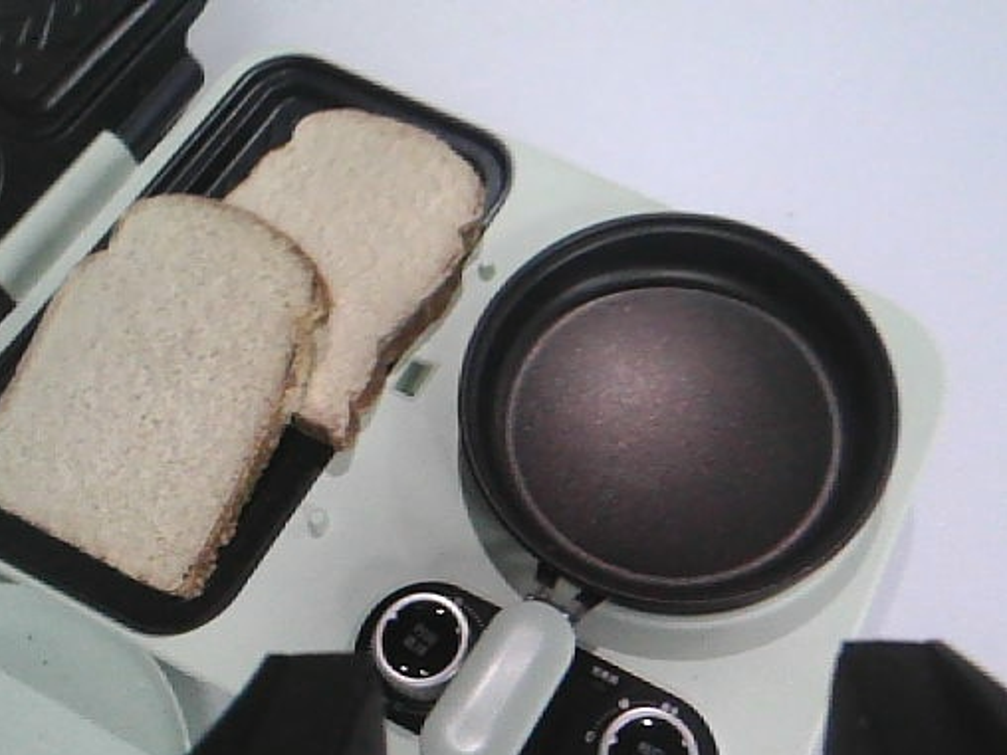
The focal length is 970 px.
Does a 21cm opening suffice to grasp the round black pan near x=680, y=415 across its width? -> yes
Along the viewing direction, how far away is the round black pan near x=680, y=415? (Unit: cm) -> 38.4cm from the camera.
